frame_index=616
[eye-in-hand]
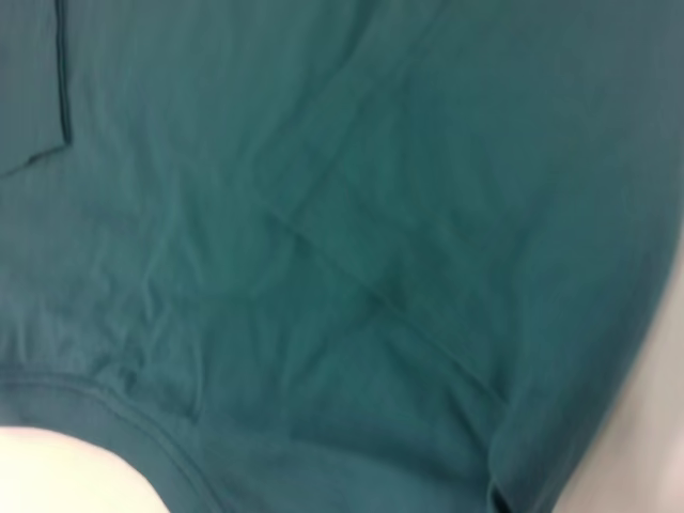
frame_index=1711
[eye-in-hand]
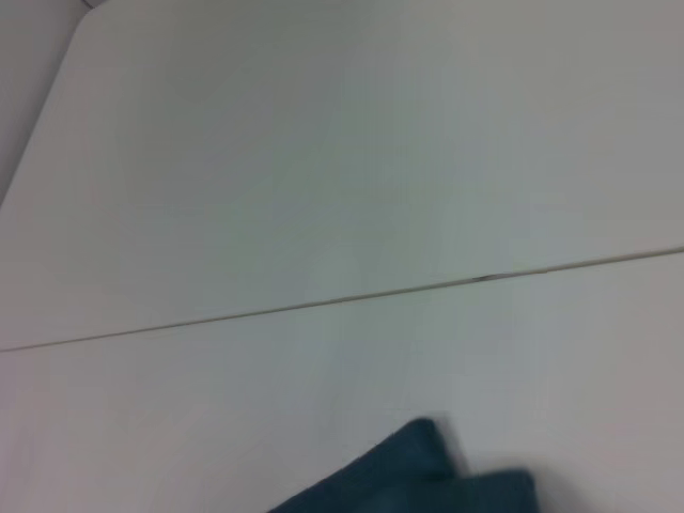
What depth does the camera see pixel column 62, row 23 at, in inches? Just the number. 39.5
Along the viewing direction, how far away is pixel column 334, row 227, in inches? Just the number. 20.2
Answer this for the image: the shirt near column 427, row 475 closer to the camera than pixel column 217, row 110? yep
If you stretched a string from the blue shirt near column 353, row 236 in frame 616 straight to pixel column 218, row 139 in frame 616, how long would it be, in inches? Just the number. 3.4
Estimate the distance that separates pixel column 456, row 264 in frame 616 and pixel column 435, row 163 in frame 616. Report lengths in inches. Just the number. 1.5
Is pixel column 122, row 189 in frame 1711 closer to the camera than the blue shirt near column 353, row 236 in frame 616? nope
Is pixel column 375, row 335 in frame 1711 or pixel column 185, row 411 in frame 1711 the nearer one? pixel column 375, row 335 in frame 1711
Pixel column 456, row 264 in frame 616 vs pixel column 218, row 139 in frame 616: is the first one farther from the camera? nope
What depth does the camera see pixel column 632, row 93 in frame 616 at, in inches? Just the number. 8.3
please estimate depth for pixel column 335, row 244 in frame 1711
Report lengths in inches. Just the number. 19.8
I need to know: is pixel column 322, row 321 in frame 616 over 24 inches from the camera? nope
